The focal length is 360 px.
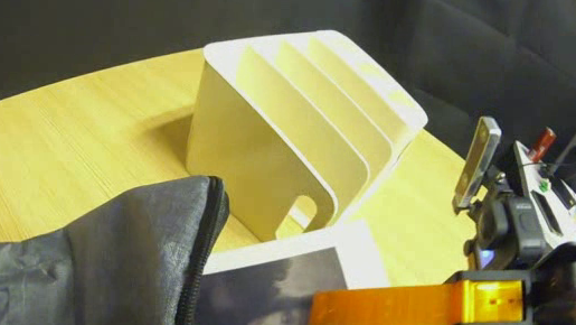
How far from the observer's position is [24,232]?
30.3 centimetres

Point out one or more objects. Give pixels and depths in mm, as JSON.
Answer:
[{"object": "grey fabric schoolbag", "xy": [9, 323], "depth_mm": 201}, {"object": "cream plastic slotted bookshelf", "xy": [298, 109], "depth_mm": 438}, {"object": "light wooden table", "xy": [30, 132], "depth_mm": 418}]

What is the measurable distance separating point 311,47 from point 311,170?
11.97 inches

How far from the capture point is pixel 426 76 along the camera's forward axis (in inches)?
51.11

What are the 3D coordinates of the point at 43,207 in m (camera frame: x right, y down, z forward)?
(-0.280, 0.057, 0.338)

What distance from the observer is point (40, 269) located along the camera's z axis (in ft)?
0.828

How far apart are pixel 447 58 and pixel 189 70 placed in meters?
1.009

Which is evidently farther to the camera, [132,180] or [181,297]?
[132,180]

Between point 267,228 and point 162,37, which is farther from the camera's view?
point 162,37

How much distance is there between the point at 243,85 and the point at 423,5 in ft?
2.974

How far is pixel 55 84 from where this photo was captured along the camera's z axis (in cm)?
52.4

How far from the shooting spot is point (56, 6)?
411 mm

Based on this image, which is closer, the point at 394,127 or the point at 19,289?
the point at 19,289

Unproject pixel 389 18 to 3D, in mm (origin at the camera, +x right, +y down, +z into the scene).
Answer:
(383, -537, 1096)

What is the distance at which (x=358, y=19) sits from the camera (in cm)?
117.1

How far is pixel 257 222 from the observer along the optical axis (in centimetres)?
42.7

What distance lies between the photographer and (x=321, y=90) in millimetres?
510

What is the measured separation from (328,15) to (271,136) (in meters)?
0.940
